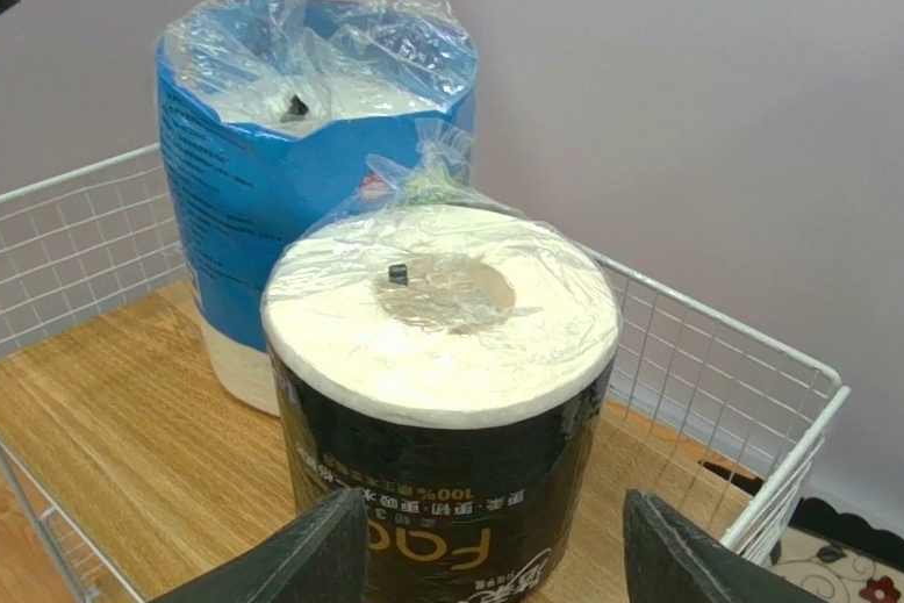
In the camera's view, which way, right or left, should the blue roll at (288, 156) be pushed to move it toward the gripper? right
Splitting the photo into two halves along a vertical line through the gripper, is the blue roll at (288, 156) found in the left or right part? left
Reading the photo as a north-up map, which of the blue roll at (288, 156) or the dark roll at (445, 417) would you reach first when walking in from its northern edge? the blue roll
